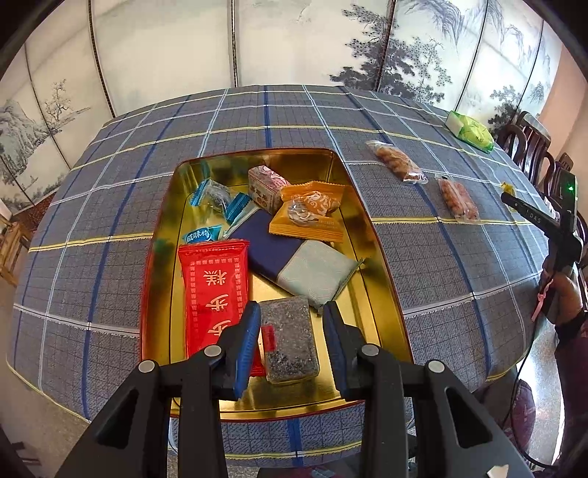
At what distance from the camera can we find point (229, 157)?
0.223 metres

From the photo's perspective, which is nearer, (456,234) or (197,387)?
(197,387)

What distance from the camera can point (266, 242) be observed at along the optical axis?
0.197 metres

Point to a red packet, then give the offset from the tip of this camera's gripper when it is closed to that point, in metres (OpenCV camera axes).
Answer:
(215, 290), offset (-0.058, -0.004, 0.033)

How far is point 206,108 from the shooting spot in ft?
1.318

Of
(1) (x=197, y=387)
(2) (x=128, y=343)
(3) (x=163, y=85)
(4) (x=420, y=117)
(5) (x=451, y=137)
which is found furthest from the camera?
(3) (x=163, y=85)

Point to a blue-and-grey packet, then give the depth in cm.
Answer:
(294, 261), 19.0 cm

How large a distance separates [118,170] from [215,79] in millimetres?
508

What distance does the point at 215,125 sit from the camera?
1.154ft

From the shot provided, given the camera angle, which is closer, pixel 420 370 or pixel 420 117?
pixel 420 370

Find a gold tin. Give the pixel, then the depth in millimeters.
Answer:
(371, 316), 182 millimeters

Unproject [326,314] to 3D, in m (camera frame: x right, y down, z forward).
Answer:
(0.017, 0.031, 0.107)

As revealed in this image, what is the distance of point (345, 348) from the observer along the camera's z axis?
0.261 feet

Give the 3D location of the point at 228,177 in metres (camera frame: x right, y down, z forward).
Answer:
(-0.074, -0.083, 0.242)

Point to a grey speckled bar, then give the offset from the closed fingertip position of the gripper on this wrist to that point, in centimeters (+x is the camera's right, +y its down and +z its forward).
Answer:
(290, 338), offset (-0.1, 2.5, 1.5)

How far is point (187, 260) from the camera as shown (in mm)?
167

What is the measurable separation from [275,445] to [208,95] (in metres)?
0.673

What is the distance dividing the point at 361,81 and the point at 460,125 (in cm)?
39.6

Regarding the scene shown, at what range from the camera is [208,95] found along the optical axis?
0.456m

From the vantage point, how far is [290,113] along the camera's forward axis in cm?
38.4
